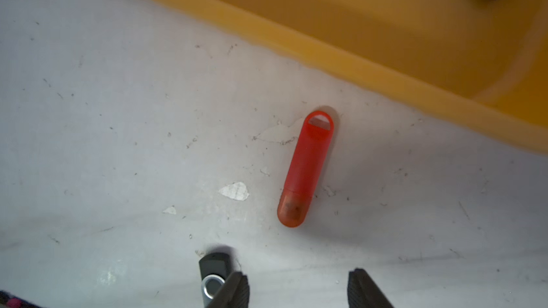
Operator: How far forward until the jaws are level with the red translucent capsule-shaped flash drive (cm)? Use a full sentence.
Robot: The along-axis distance from the fingertips to the red translucent capsule-shaped flash drive works out to 4.4 cm.
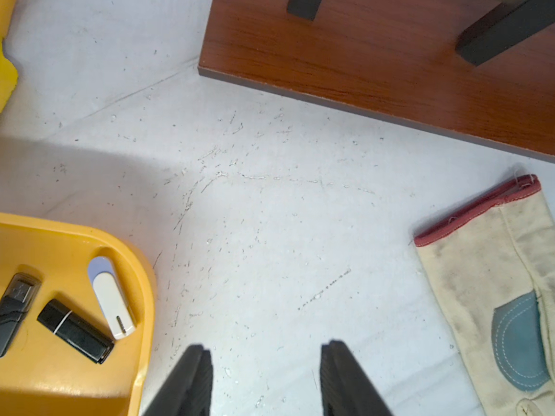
Operator: How far forward until the jaws are level with the glove (cm)? Use a full sentence.
Robot: The along-axis distance from the fingertips to the glove works out to 14.0 cm.
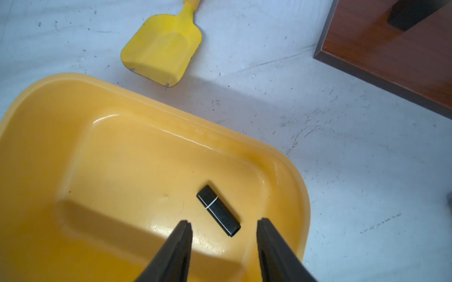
Operator: How far forward until the jaws are level with the storage box at [49, 136] (cm)? Use a full sentence.
Robot: The along-axis distance from the fingertips to the storage box at [49, 136] works out to 7.5 cm.
